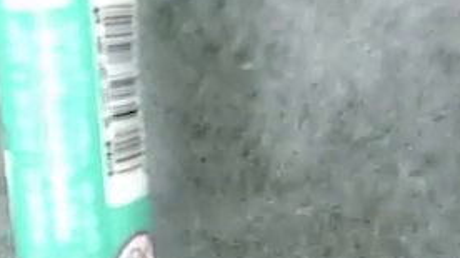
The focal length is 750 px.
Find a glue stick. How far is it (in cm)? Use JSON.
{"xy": [72, 114], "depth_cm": 10.6}
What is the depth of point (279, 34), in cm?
13.8
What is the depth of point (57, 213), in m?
0.110
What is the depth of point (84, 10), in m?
0.102
